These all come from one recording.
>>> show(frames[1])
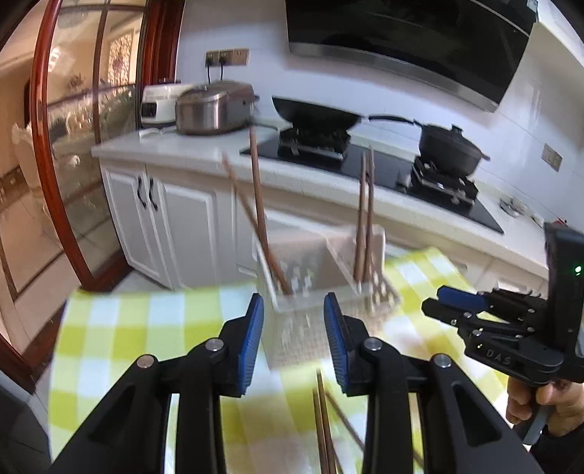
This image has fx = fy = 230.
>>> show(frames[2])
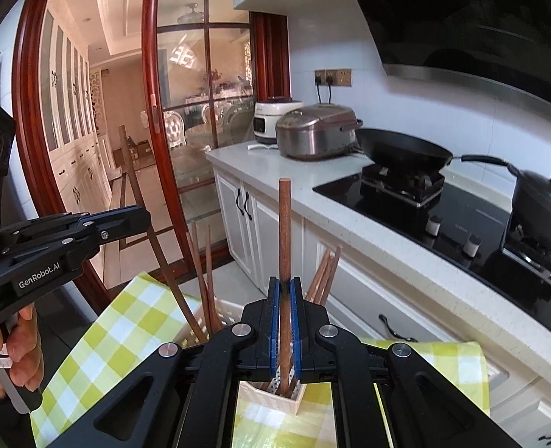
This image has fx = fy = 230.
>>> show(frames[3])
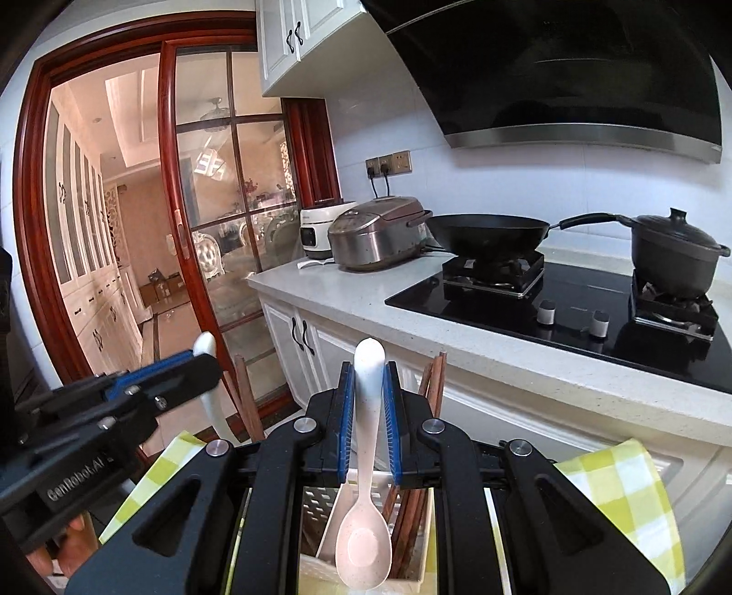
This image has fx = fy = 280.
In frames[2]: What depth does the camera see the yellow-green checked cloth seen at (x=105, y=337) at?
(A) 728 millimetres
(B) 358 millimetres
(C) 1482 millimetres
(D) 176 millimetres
(B) 358 millimetres
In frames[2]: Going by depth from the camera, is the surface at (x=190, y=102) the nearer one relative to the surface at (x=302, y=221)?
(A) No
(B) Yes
(A) No
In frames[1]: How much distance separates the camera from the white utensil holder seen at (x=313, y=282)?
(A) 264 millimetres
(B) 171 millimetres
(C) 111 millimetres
(A) 264 millimetres
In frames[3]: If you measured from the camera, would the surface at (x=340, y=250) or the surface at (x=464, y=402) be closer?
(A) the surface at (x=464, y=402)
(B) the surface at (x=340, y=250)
(A) the surface at (x=464, y=402)
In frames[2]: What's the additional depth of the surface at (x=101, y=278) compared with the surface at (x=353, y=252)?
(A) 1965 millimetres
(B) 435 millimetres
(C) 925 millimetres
(C) 925 millimetres
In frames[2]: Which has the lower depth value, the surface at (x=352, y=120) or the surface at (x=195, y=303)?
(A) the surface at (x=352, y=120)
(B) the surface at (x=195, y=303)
(B) the surface at (x=195, y=303)
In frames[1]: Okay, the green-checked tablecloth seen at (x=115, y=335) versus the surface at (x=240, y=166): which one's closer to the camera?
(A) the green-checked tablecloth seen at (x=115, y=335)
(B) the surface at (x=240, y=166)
(A) the green-checked tablecloth seen at (x=115, y=335)
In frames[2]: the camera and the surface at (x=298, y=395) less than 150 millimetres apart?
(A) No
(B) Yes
(A) No
